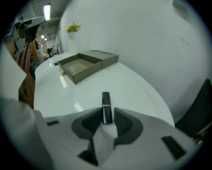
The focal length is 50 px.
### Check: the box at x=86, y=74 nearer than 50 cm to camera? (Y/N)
Y

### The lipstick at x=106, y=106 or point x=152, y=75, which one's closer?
the lipstick at x=106, y=106

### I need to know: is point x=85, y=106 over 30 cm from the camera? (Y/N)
N

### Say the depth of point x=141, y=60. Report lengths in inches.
approximately 10.9 in

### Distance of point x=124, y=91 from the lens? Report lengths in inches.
approximately 6.6 in

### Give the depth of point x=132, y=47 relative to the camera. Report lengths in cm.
approximately 26.8 cm

